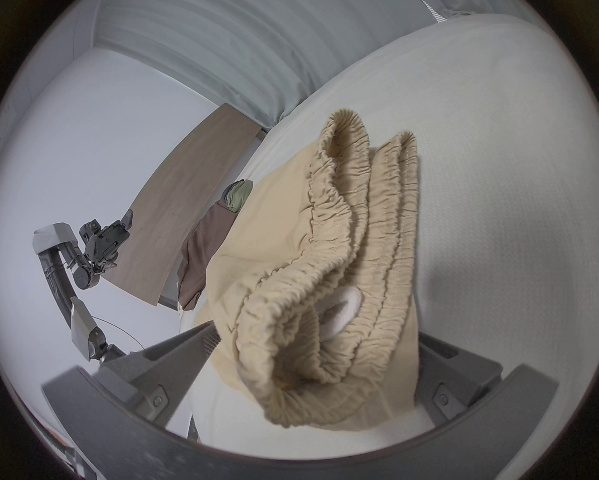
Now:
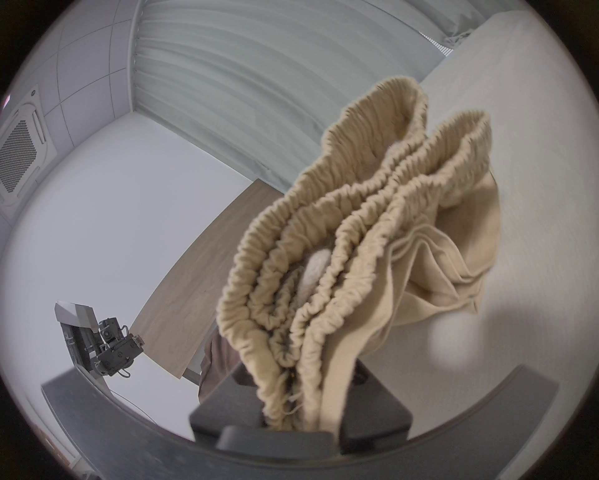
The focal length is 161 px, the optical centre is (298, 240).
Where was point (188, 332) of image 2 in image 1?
[159, 256]
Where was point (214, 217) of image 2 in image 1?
[179, 141]
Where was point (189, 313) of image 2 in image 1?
[159, 237]
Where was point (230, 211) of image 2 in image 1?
[195, 134]
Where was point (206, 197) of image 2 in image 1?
[170, 121]
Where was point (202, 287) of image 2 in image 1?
[170, 210]
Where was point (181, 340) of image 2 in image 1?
[153, 266]
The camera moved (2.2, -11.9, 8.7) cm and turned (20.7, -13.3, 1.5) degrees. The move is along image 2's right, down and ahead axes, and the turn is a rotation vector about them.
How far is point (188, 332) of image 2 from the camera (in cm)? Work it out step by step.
Match in image 1: (159, 256)
Lens distortion: too large to triangulate
Depth ~ 70.1 cm
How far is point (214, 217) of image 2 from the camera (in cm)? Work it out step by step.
Match in image 1: (179, 141)
Lens distortion: too large to triangulate
Depth ~ 110.7 cm
